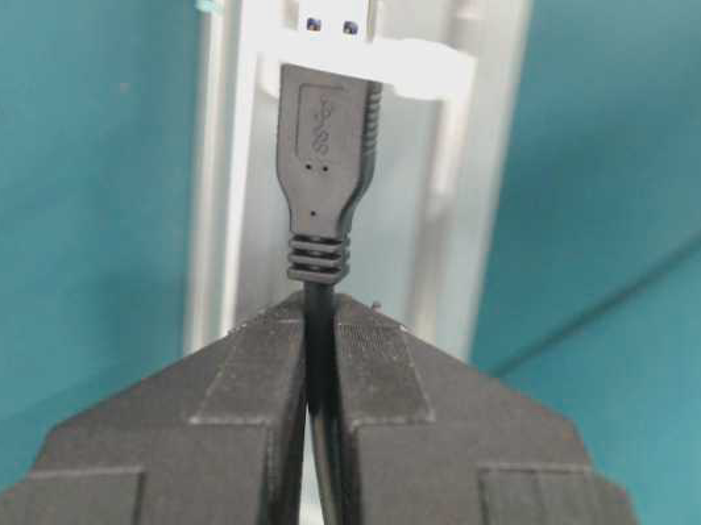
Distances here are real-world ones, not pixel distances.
Straight-line distance, point (69, 262) to point (302, 100)? -> Around 6.7 centimetres.
Straight-line distance, point (688, 130) to point (149, 211)? -> Around 14.4 centimetres.
Straight-line distance, point (626, 470) to point (208, 130)? -> Around 18.0 centimetres.
